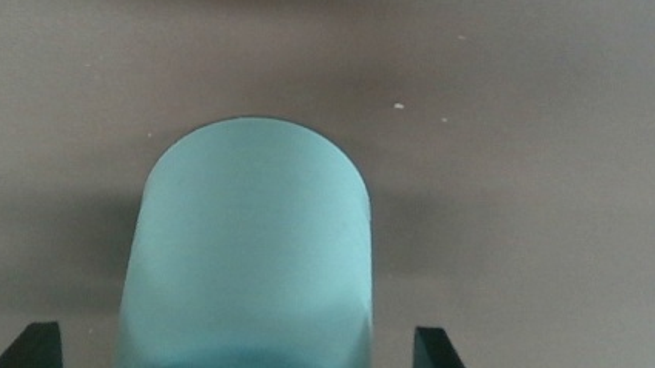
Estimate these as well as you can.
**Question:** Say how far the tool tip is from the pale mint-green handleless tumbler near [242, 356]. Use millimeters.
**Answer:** roughly 55 millimeters

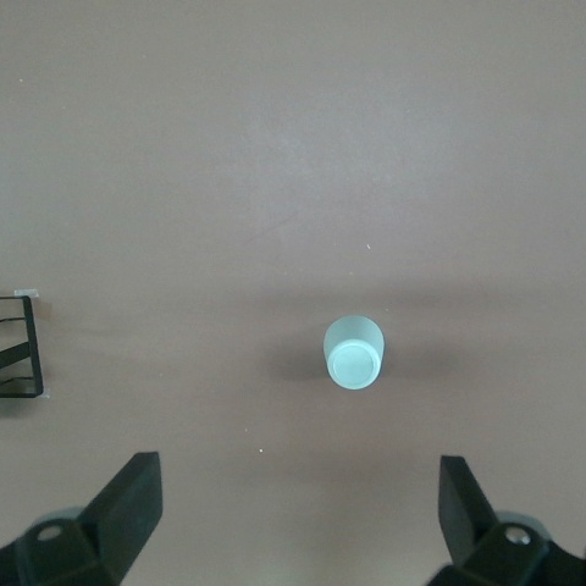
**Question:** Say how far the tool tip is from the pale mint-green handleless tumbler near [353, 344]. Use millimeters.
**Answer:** roughly 336 millimeters

